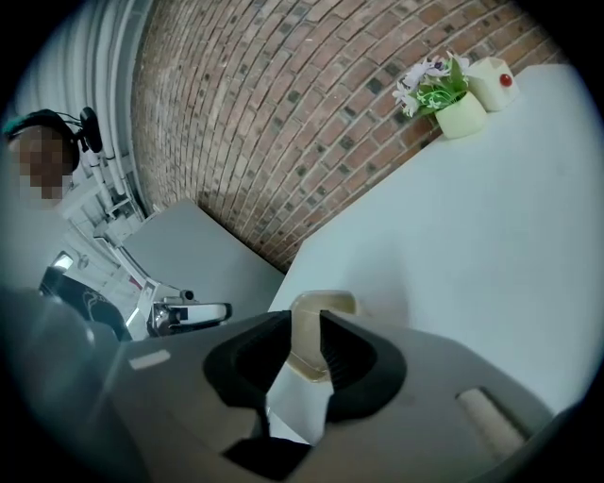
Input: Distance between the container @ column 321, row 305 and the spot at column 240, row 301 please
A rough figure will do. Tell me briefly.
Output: Close to 0.63 metres.
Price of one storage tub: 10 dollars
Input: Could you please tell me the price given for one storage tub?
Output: 10 dollars
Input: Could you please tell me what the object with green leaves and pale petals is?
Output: It is a small potted plant with flowers.
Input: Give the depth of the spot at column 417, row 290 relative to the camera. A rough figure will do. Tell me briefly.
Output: 0.15 metres or so.
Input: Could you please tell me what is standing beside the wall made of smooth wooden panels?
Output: The wall is brick, not wooden panels.
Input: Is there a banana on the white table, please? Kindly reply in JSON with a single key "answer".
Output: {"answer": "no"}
